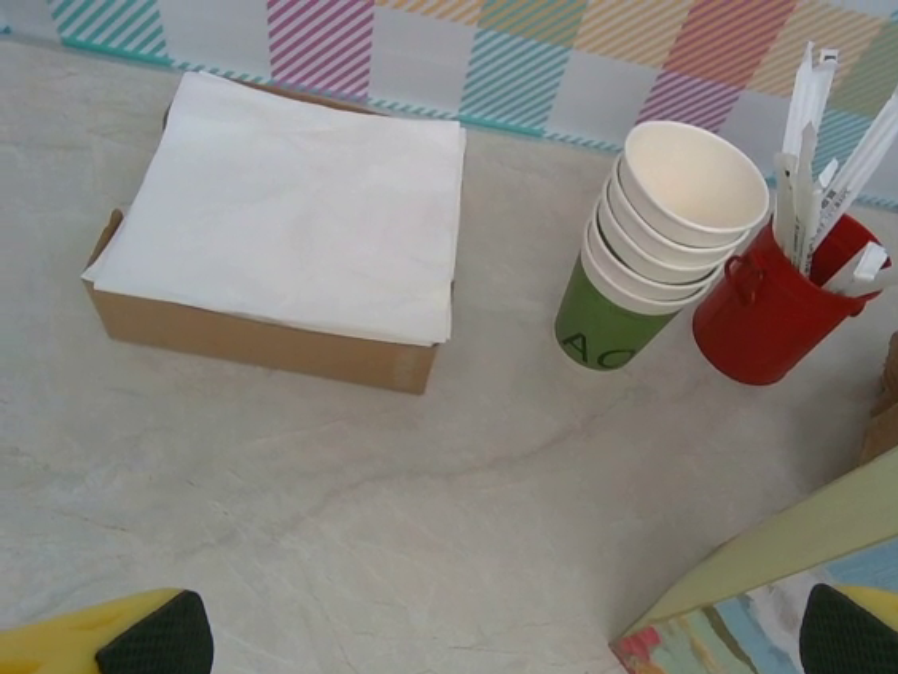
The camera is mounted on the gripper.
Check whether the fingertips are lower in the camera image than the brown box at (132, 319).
Yep.
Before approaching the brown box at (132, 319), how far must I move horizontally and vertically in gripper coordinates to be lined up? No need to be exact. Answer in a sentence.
To center the brown box at (132, 319) on the tool axis, the gripper moves 222 mm left and 57 mm down.
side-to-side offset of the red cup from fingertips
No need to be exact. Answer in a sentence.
In the left-right direction, the red cup is displaced from the claw by 192 mm right.
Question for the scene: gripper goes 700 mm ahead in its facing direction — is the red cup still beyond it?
Nope.
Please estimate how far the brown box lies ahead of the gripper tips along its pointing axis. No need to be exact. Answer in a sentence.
To be level with the brown box, the gripper must still advance 286 mm.
